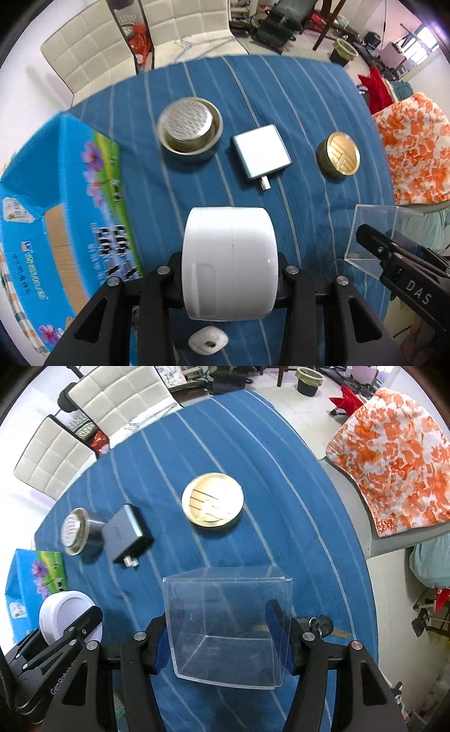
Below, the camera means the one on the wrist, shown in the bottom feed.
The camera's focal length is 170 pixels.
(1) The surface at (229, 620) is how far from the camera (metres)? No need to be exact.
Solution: Approx. 0.09 m
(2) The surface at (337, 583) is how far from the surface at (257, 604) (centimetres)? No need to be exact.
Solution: Approx. 15 cm
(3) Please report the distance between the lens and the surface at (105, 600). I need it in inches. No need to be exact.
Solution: Approx. 8 in
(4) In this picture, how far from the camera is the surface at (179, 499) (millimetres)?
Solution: Approx. 201 mm
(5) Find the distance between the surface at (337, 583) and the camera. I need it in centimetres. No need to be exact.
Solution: Approx. 17 cm
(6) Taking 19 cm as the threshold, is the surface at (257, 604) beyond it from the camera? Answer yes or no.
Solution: No
